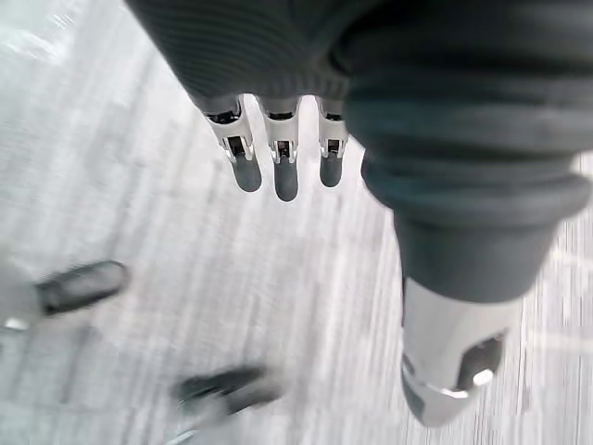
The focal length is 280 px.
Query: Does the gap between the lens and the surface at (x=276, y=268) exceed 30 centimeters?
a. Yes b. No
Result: a. Yes
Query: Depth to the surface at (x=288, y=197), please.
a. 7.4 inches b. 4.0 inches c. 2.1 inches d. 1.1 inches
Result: a. 7.4 inches
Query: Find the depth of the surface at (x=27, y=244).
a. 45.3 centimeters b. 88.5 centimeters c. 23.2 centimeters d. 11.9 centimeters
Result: a. 45.3 centimeters
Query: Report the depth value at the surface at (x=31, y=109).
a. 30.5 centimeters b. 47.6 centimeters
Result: b. 47.6 centimeters
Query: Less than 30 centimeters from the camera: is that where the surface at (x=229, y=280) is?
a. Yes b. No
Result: b. No
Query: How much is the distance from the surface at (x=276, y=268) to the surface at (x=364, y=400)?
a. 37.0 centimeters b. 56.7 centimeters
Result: a. 37.0 centimeters
